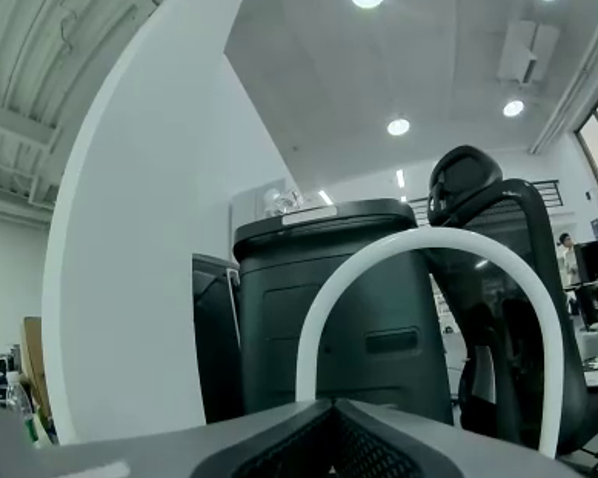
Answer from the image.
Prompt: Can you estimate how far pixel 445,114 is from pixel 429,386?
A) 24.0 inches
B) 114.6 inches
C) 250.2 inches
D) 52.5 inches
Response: C) 250.2 inches

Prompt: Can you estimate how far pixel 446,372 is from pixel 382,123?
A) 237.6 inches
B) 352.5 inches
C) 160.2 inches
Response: A) 237.6 inches

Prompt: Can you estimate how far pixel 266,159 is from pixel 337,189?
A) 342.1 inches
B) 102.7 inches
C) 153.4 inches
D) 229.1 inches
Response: C) 153.4 inches

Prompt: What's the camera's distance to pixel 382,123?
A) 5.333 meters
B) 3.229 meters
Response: A) 5.333 meters

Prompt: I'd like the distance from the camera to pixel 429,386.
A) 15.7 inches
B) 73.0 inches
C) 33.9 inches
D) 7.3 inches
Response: A) 15.7 inches

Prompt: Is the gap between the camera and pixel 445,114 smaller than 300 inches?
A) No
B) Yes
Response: B) Yes

